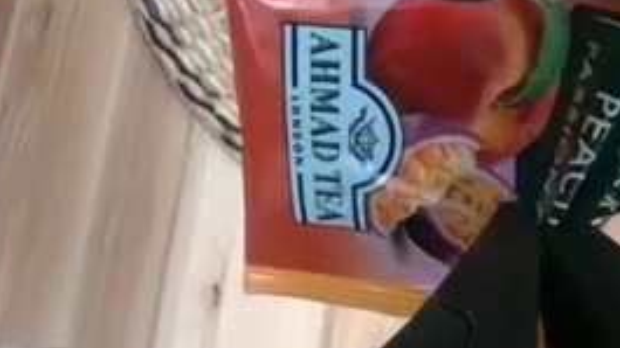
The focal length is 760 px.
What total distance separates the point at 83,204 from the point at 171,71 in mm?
69

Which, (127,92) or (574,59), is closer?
(574,59)

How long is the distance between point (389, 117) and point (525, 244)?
0.030 meters

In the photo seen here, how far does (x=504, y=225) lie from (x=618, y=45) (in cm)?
2.7

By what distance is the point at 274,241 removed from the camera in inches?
5.08

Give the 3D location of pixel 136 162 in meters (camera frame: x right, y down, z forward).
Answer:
(-0.074, -0.006, 0.361)

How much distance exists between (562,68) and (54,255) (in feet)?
0.980

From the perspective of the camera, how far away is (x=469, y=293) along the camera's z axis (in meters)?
0.077

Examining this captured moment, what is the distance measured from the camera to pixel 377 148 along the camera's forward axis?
112 millimetres

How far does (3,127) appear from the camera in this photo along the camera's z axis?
349 mm

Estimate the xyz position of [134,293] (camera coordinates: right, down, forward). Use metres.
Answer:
(-0.074, 0.051, 0.364)

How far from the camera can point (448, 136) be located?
0.107 m

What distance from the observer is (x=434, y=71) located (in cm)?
10.4

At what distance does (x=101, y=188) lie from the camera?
359 mm

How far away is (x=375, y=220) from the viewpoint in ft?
0.388

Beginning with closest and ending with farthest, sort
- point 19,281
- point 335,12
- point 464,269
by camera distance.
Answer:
point 464,269
point 335,12
point 19,281

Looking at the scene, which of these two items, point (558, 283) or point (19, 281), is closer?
point (558, 283)

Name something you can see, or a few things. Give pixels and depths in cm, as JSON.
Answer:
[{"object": "red tea sachet", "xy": [394, 120], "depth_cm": 10.9}]
